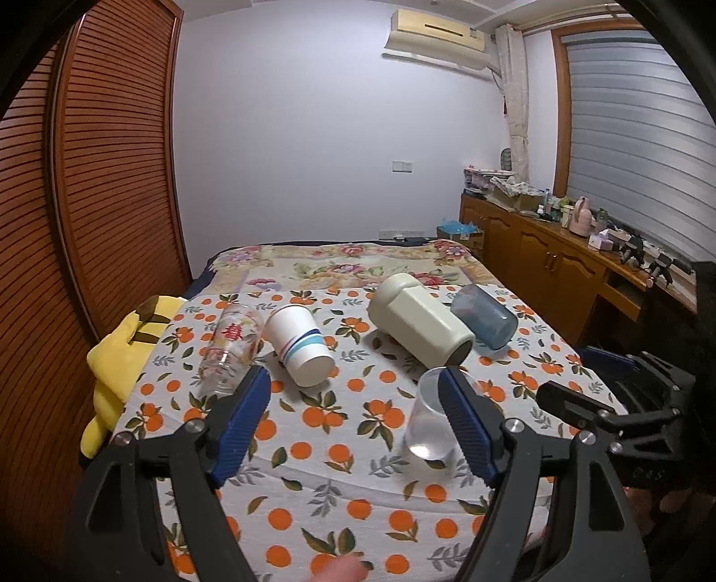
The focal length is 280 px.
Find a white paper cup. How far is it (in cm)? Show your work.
Position in the image: (291, 330)
Edges: (277, 310), (324, 379)
Size in the image = √((324 - 277)² + (379 - 310)²) = 83 px
Actual size ≈ 10.1 cm
Distance from the camera = focal length × actual size / size in the image = 280 × 10.1 / 83 = 34.1 cm
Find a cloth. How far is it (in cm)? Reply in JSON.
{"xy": [267, 267], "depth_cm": 122.1}
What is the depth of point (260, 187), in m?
1.967
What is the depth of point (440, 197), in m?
2.279
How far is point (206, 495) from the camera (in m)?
0.047
